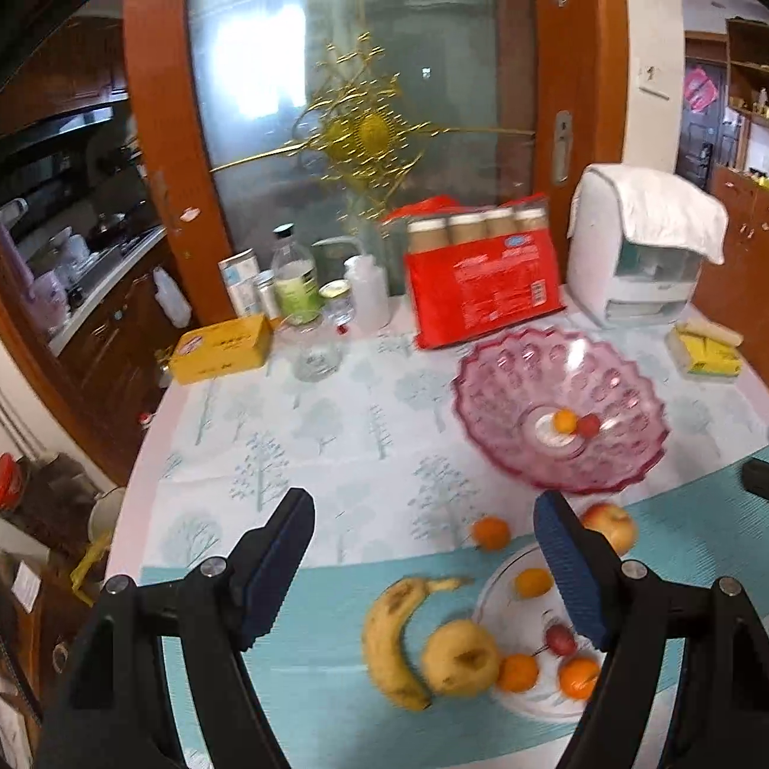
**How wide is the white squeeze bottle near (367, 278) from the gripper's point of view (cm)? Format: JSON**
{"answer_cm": 6.1}

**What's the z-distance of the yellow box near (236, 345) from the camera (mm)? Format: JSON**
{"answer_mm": 560}

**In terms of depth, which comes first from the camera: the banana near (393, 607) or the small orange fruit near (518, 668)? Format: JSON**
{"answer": "small orange fruit"}

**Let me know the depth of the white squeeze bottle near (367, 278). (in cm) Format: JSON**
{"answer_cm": 57.3}

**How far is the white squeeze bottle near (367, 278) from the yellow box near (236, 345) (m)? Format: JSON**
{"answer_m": 0.251}

